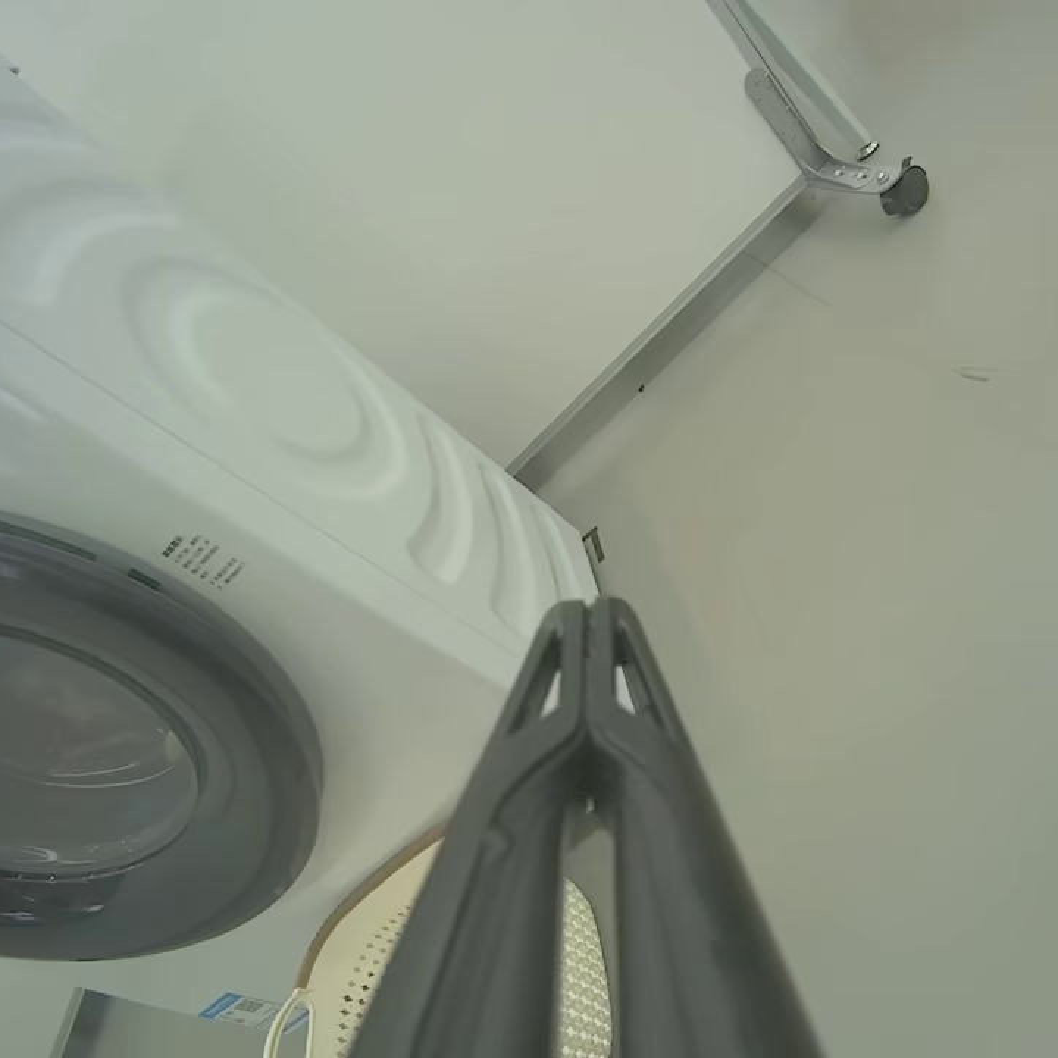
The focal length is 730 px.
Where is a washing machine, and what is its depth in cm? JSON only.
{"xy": [110, 585], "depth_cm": 44.5}
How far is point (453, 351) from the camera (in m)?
1.098
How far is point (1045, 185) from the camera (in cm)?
80.7
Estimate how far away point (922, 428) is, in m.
0.726
